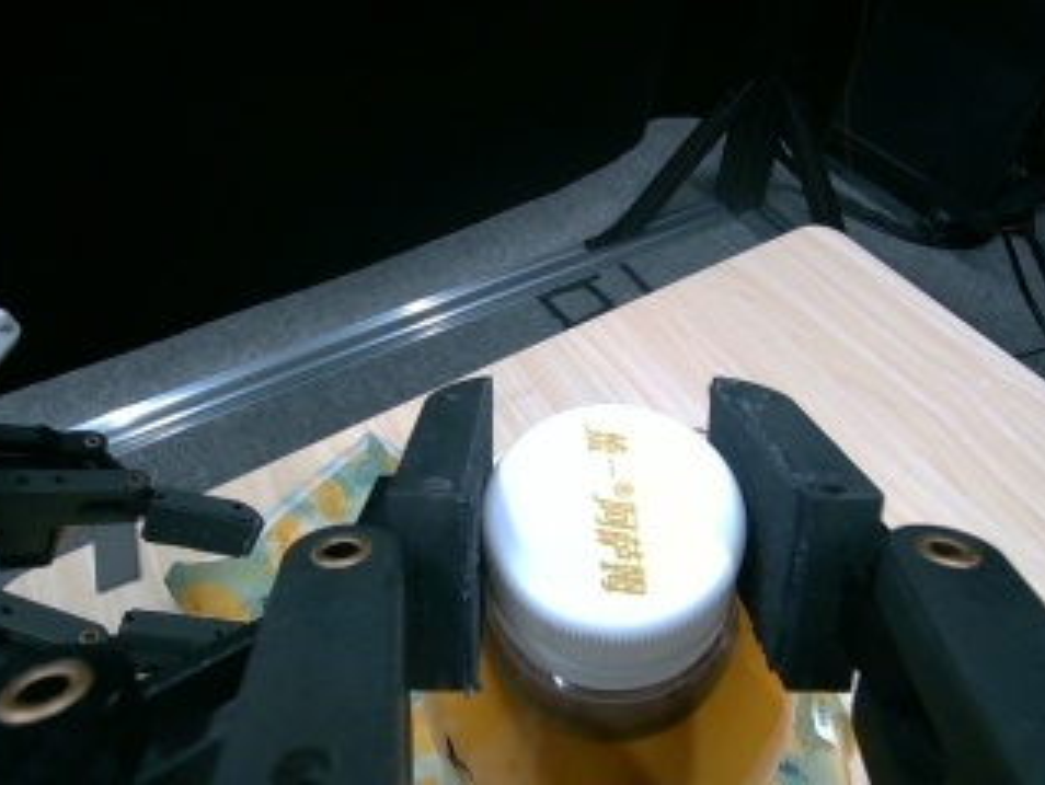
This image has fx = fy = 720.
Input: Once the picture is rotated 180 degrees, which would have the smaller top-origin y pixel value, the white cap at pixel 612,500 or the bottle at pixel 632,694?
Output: The bottle
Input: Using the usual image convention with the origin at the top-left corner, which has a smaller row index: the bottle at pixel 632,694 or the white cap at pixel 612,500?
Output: The white cap
